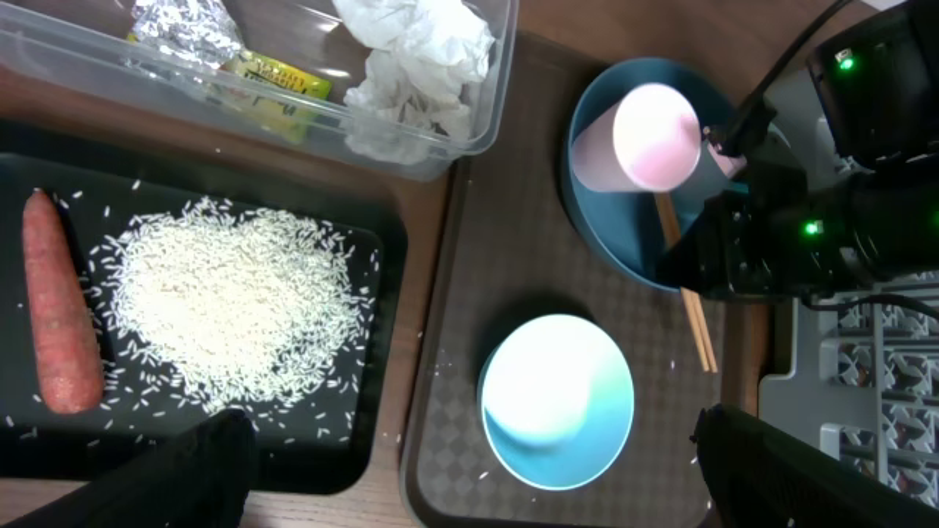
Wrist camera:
[request] I need the approach-axis distance from the fingertips to the pale blue-white bowl @ (559, 343). [millimetres] Digits only.
[reply] 232
[request] Figure out the distance from the fingertips to the blue plate @ (614, 217). [millimetres] Digits only.
[reply] 355
[request] I need the approach-axis distance from the fingertips to the black tray @ (60, 163). [millimetres] Digits only.
[reply] 224
[request] How far should you strafe to line up with the black tray @ (60, 163) in millimetres? Digits only. Positive means right.
[reply] -260
[request] For alignment with the pale blue-white bowl @ (559, 343), what lateral step should the arm take in millimetres? Digits only. Use signs: + is right.
[reply] +67
